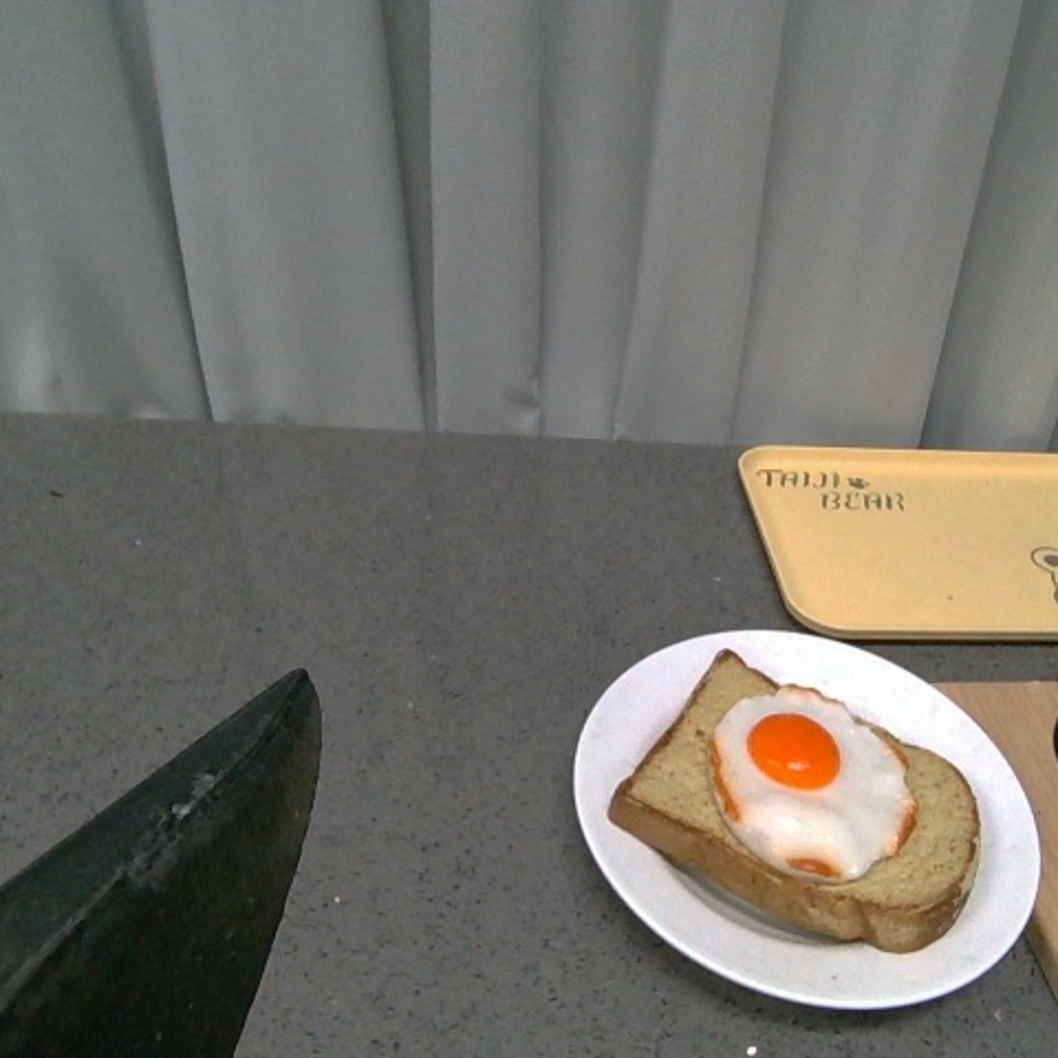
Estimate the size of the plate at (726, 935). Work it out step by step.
Real span ≈ 19.8 cm
Edges: (591, 711), (1023, 927)
Span in pixels = √((1023 - 591)² + (927 - 711)²) = 483 px
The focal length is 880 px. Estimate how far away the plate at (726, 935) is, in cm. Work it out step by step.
Depth = focal length × real span / span in pixels = 880 × 19.8 / 483 = 36.1 cm
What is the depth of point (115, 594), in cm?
52.8
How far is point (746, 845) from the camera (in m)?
0.35
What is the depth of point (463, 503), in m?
0.64
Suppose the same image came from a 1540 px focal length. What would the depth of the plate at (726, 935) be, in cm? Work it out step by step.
Depth = focal length × real span / span in pixels = 1540 × 19.8 / 483 = 63.1 cm
